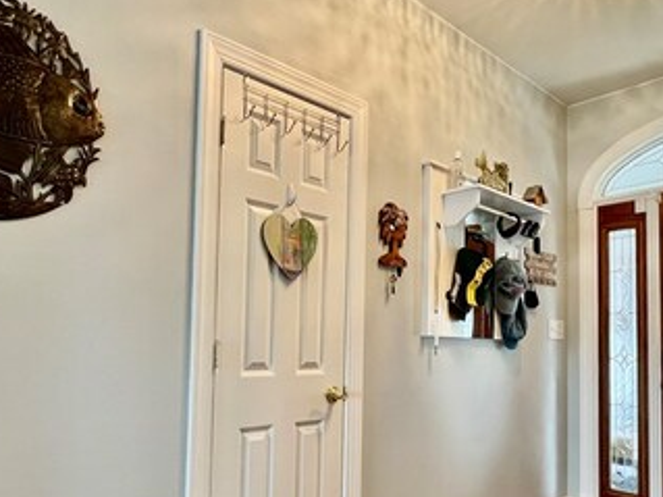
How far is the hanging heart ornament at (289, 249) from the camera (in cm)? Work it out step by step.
Edge pixels: (288, 212), (288, 279)
Physical span ≈ 24.5 cm
Span in the image = 279 − 212 = 67 px
Focal length ≈ 530 px
Distance from the camera = focal length × physical span ÷ span in the image = 530 × 24.5 ÷ 67 = 193.8 cm
